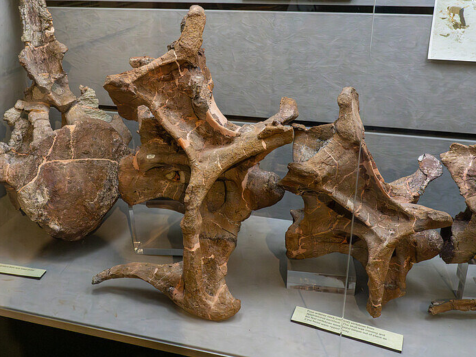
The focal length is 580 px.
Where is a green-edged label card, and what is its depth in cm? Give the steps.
Location: (348, 328)
Endpoints: (293, 313), (402, 344)
Size in the image = √((402 - 293)² + (344 - 313)²) = 113 px
Physical size ≈ 24.9 cm
Depth = focal length × physical size / size in the image = 580 × 24.9 / 113 = 127.8 cm
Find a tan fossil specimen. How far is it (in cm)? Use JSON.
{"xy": [34, 147], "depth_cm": 150.8}
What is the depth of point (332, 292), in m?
1.38
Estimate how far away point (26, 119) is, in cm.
161.5
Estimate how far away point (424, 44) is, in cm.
127.3
